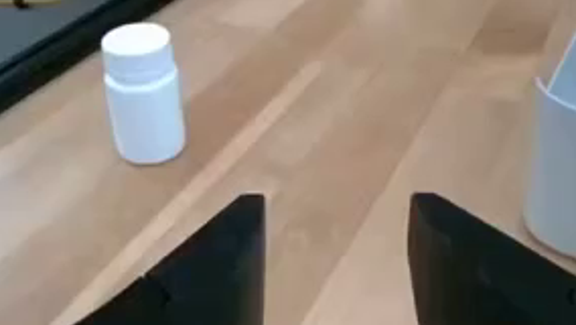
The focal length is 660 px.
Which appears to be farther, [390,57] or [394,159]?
[390,57]

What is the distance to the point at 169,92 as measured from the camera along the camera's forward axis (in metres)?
0.354

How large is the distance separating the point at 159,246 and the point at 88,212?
0.048 metres

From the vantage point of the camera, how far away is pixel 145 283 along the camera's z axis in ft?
0.242

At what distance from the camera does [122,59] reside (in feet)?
1.090

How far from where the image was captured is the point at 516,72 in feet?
1.471

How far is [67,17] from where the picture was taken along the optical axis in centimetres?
254.9

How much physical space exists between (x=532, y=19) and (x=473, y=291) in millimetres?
479

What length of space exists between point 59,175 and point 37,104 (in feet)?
0.267

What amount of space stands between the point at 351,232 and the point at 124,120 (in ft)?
0.443

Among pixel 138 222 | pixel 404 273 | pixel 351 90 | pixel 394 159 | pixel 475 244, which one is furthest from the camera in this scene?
pixel 351 90

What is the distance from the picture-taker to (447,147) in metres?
0.382

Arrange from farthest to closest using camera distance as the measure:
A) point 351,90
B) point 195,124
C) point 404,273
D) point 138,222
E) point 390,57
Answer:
1. point 390,57
2. point 351,90
3. point 195,124
4. point 138,222
5. point 404,273

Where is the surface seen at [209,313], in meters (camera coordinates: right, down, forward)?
(-0.008, 0.015, 0.067)

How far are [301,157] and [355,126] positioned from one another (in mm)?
44

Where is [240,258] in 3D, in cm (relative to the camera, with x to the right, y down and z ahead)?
(-0.6, 1.2, 8.1)

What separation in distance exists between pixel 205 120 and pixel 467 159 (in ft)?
0.514

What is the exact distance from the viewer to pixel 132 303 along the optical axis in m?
0.069

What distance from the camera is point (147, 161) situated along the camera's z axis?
1.211ft

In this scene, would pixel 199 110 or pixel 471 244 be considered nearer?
pixel 471 244

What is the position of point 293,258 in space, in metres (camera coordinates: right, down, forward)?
(0.002, 0.045, 0.315)

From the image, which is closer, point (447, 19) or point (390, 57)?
point (390, 57)

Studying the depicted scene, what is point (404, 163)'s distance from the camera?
0.370 metres
